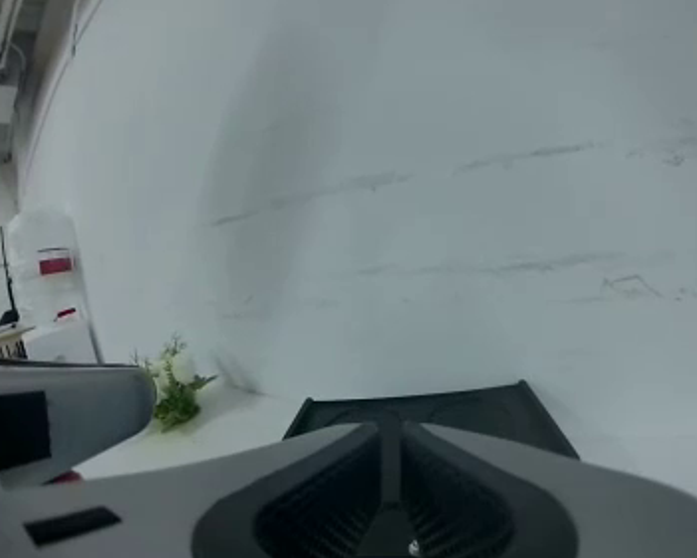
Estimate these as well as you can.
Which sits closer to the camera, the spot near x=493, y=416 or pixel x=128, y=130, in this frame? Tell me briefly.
The nearer one is the spot near x=493, y=416.
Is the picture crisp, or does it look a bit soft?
It looks a bit soft, without much fine detail.
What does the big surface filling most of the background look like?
It is a pale, whitish surface with faint grey streaks, a bit like marble.
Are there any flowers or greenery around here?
Yes, there is a small bunch of white flowers with green leaves on the left.
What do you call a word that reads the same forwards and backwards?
A palindrome
